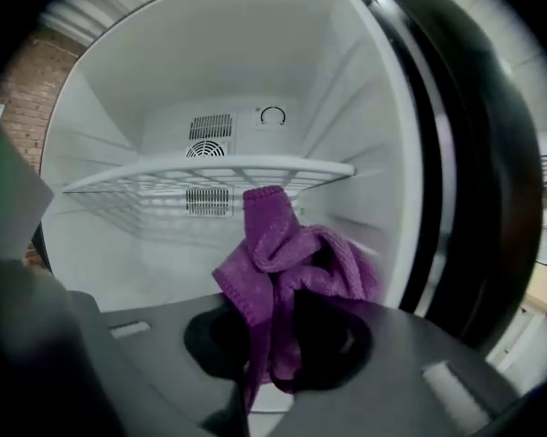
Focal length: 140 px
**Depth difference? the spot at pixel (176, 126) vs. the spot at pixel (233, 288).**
About 155 mm

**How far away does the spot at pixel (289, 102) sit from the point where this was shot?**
About 216 mm

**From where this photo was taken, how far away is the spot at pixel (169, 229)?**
About 246 mm

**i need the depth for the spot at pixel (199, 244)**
About 251 mm

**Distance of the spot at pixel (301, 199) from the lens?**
About 220 mm

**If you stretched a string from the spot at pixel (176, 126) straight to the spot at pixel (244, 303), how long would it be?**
About 344 mm

